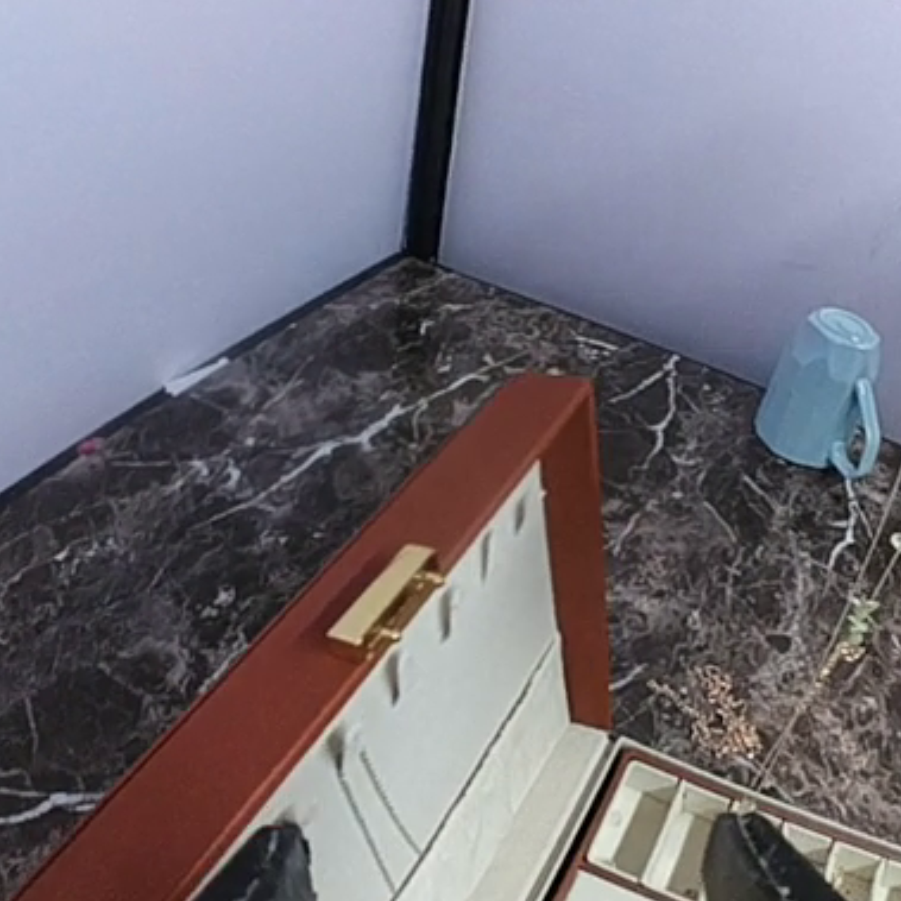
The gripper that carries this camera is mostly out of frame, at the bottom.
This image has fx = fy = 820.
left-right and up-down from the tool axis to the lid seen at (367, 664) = left: 2.9 centimetres, then down: 2.4 centimetres
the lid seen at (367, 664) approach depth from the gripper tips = 6.7 centimetres
